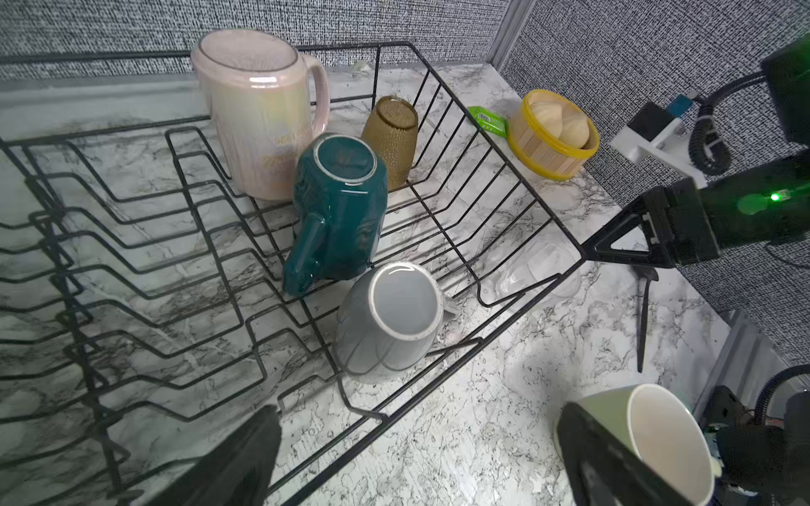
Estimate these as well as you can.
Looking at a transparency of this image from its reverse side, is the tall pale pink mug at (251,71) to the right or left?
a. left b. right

b.

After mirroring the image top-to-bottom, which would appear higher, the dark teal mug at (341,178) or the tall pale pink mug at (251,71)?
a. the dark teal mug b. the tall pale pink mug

a.

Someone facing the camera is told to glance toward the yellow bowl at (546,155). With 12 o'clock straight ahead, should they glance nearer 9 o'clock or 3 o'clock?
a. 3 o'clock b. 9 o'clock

b.

